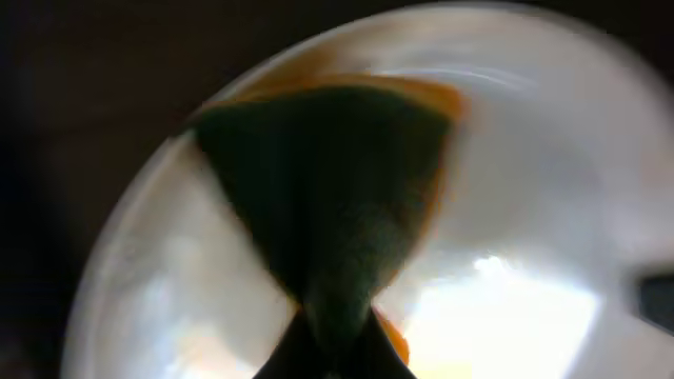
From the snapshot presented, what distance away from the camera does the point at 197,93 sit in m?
0.091

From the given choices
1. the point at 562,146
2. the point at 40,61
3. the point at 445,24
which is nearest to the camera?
the point at 40,61

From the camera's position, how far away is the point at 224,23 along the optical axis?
90 millimetres

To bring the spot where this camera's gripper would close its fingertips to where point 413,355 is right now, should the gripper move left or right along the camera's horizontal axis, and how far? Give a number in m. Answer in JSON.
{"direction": "right", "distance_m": 0.029}

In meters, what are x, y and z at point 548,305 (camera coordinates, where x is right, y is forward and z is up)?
(0.085, 0.137, -0.047)

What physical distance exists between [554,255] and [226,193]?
4.91 inches

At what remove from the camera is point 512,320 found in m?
0.135

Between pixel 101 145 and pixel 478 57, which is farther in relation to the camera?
pixel 478 57

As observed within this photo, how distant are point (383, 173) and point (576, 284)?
0.098 metres

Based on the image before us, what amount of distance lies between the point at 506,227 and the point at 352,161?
0.215ft

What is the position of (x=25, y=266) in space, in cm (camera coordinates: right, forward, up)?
(-8.0, 8.7, -2.0)

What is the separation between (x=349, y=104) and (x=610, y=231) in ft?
0.403

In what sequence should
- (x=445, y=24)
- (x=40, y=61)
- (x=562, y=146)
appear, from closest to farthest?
(x=40, y=61), (x=445, y=24), (x=562, y=146)

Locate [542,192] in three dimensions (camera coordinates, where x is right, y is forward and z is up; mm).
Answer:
(77, 128, -1)

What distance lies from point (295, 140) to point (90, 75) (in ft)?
0.176

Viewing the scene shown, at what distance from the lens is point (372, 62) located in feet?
0.338

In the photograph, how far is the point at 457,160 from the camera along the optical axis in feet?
0.386

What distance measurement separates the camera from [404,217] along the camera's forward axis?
11.5cm

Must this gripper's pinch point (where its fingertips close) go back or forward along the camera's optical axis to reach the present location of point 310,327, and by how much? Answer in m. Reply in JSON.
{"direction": "back", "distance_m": 0.023}

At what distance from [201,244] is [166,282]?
0.049 feet

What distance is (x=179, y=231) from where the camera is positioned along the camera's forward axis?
9.9cm

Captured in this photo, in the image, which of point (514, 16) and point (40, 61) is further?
point (514, 16)

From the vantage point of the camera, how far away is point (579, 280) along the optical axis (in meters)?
0.138

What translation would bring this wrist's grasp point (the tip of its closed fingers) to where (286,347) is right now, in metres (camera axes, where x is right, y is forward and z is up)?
(-0.009, -0.031, 0.004)

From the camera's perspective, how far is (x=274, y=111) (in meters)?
0.099

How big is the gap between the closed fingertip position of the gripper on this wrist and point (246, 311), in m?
0.030

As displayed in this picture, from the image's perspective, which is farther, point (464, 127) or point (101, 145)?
point (464, 127)
